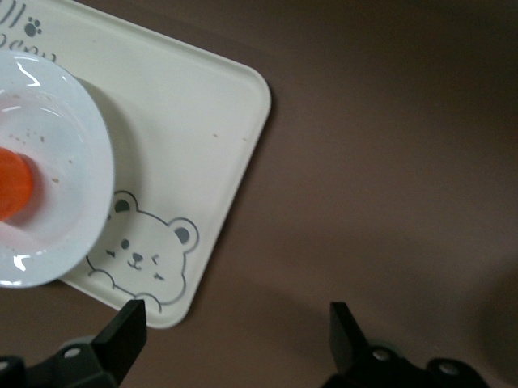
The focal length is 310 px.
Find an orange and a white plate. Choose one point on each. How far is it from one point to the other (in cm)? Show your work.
Orange: pixel (14, 171), depth ≈ 30.8 cm
White plate: pixel (51, 120), depth ≈ 32.3 cm
Difference across the image ≈ 6.0 cm
Depth difference = 32.3 − 30.8 = 1.5 cm
Total distance = √(difference across the image² + depth difference²) = √(6.0² + 1.5²) = 6.2 cm
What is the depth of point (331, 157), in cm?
28.6
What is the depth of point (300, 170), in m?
0.290
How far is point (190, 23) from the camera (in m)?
0.301
